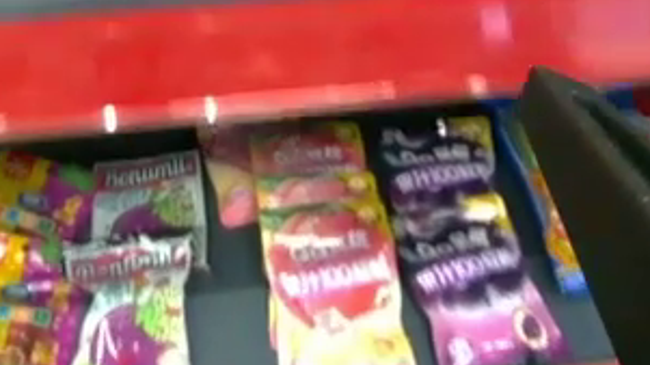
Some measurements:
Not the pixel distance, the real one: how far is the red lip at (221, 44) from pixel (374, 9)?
Approx. 5.5cm.
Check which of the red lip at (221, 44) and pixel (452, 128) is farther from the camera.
Pixel (452, 128).
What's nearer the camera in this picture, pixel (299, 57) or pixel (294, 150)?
Pixel (299, 57).
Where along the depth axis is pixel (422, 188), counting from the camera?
Approx. 70.6cm.
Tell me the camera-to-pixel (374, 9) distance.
Approx. 25.2cm.
